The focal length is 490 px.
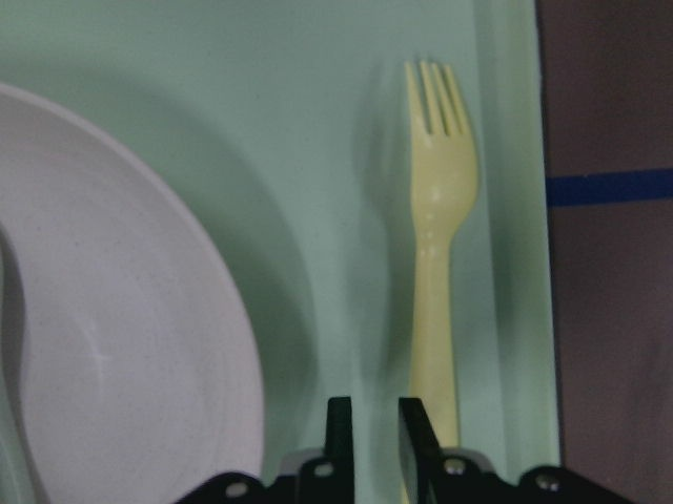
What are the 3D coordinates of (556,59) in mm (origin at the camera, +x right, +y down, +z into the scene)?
(70, -63, 156)

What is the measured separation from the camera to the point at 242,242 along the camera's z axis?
16.8cm

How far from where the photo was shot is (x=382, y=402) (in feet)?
0.571

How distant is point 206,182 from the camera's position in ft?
0.543

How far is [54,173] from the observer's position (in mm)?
159

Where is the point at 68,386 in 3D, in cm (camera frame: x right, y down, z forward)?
(-9.7, 4.8, 17.4)

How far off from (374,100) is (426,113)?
0.057ft

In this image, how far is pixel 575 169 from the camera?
0.530 ft

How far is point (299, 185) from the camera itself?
164 mm

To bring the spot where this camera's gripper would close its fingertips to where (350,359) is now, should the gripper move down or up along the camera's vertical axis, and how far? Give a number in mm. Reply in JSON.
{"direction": "up", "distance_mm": 21}

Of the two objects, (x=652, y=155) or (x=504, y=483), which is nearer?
(x=504, y=483)

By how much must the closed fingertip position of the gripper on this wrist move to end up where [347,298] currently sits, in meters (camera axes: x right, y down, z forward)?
(-0.009, -0.042, 0.009)

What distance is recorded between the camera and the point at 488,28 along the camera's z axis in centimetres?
15.4

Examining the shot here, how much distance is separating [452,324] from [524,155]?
0.199 ft

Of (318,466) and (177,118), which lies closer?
(318,466)

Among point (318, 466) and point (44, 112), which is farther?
point (44, 112)

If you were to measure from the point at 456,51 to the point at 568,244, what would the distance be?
74 mm

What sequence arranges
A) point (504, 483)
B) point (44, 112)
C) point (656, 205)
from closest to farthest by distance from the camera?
1. point (504, 483)
2. point (44, 112)
3. point (656, 205)

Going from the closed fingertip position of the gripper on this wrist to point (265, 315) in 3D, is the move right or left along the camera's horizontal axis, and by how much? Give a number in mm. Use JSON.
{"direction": "left", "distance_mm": 38}

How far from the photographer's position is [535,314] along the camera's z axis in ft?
0.533

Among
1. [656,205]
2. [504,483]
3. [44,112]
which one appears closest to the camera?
[504,483]

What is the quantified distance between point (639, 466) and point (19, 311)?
22.7 centimetres

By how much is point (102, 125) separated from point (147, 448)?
117 millimetres

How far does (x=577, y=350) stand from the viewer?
0.171 m

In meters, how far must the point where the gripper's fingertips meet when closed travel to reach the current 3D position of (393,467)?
0.027

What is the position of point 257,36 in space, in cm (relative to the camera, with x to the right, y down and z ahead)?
(-2.6, -7.1, 15.8)

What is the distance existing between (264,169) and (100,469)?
12.8 cm
